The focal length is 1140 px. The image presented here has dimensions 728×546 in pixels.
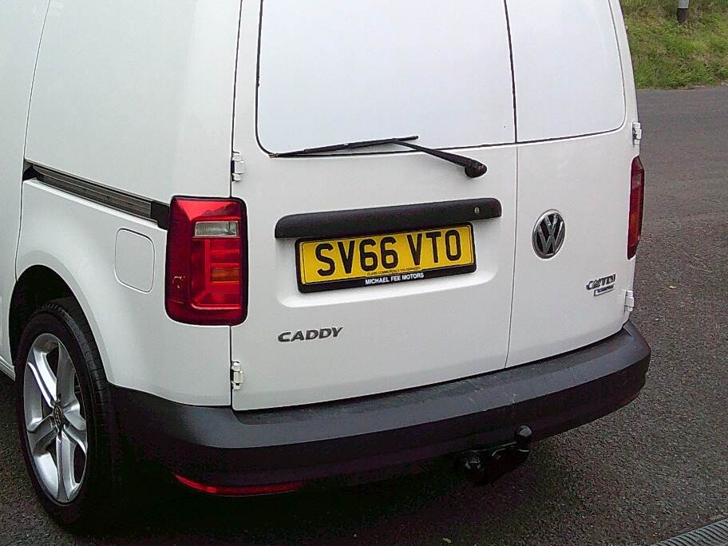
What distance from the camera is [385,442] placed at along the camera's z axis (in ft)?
10.5

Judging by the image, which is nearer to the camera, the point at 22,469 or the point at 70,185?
the point at 70,185

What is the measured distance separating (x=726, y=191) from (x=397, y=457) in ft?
23.2

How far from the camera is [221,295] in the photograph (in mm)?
3011

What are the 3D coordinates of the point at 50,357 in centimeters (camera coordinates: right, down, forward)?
(-100, 27, 362)

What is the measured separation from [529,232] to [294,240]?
32.6 inches

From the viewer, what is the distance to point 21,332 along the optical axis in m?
3.77

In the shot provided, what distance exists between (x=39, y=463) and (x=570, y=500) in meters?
1.82

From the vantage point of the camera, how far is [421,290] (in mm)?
3297

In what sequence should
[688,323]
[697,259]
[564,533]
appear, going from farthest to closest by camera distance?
1. [697,259]
2. [688,323]
3. [564,533]

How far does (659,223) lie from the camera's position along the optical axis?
27.2 feet

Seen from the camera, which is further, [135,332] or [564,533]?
[564,533]

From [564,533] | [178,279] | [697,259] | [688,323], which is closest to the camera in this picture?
[178,279]

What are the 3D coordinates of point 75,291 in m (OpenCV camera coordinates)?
(-0.85, 0.06, 3.32)

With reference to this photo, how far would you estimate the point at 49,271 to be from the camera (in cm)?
353

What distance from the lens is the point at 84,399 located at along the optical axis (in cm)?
335

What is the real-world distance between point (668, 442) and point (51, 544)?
2409 millimetres

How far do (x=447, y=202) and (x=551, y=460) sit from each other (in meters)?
1.46

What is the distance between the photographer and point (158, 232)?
302 centimetres

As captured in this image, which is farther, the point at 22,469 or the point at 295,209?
the point at 22,469

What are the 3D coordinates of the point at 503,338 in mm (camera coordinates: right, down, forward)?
(421, 199, 3522)

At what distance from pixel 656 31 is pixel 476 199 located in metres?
17.7

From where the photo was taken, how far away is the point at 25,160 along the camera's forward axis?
3.61 metres
